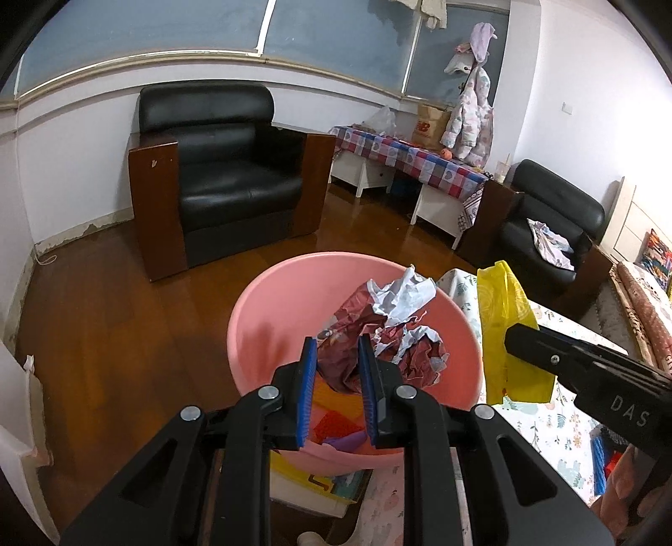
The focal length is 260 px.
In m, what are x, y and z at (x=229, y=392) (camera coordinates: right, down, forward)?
(-0.298, 0.321, 0.626)

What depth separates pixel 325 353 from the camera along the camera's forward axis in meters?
0.13

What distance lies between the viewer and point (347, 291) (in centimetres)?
31.1

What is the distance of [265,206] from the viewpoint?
40.35 inches

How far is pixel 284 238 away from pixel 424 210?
994 mm

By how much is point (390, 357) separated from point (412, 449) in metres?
0.07

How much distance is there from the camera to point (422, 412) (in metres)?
0.07

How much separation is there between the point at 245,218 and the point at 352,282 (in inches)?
33.35

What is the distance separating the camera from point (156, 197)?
0.69 m

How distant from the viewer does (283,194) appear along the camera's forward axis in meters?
1.06

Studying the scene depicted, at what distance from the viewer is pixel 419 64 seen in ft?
5.94

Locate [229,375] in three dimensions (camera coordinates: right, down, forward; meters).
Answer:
(-0.311, 0.286, 0.666)

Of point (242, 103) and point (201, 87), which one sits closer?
point (201, 87)

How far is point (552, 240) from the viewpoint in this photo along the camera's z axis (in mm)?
1116

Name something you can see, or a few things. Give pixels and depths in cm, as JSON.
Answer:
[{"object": "crumpled red-and-white paper wad", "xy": [394, 332], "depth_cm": 12.6}, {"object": "black armchair", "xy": [219, 177], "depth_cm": 94.8}, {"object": "pink bin", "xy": [269, 319], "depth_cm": 25.3}]

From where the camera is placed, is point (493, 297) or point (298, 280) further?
point (298, 280)

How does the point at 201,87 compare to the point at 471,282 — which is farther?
the point at 201,87

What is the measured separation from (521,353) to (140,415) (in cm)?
81.8
